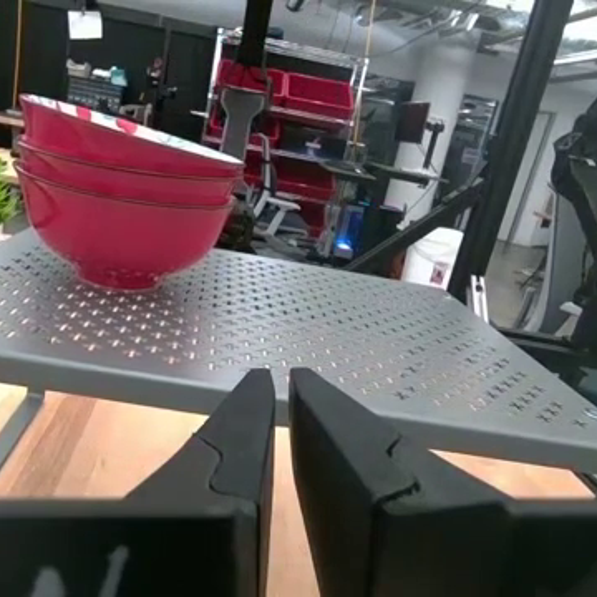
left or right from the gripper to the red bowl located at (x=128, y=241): left
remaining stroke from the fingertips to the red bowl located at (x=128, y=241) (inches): 6
